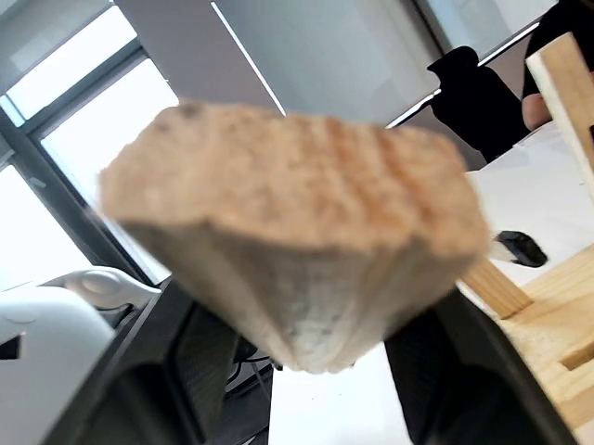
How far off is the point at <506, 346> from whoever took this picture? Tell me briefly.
Roughly 2.2in.
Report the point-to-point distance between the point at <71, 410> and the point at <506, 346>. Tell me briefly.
Looks like 3.2in.
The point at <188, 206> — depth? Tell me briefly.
Maybe 1.9in.
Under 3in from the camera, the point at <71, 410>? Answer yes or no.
yes
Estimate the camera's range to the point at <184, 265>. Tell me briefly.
Depth: 2.1in.
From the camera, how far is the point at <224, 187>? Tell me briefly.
2.0in or so.
